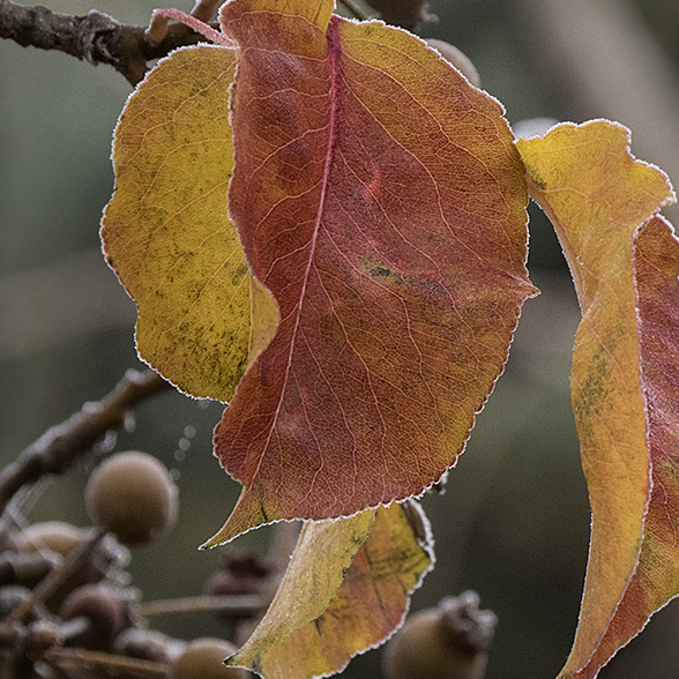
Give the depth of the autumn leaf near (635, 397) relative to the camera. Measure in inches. 7.3 in
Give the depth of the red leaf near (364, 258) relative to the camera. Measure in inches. 7.9 in
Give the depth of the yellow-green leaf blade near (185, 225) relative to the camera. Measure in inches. 8.3 in
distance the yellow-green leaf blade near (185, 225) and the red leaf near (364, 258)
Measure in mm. 25 mm
